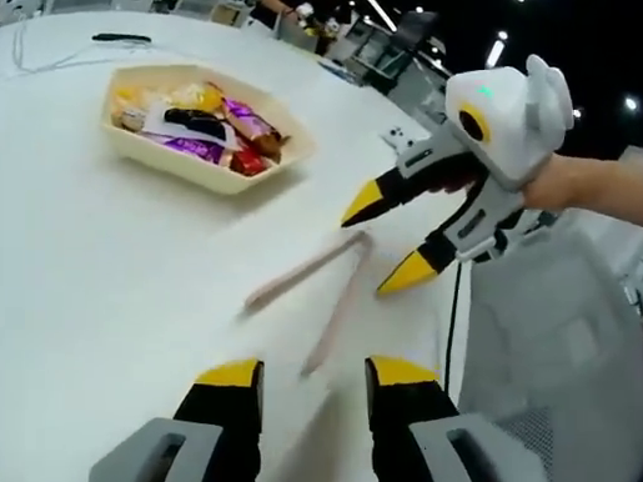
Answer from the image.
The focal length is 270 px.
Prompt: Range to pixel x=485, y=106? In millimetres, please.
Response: 113 mm

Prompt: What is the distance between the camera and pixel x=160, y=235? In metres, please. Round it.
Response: 0.14 m

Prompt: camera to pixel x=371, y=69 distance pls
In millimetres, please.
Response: 1653 mm

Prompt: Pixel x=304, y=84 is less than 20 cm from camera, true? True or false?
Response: False

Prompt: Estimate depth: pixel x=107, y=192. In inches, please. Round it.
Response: 5 in

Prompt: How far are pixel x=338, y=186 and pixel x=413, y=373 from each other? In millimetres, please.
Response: 233 mm

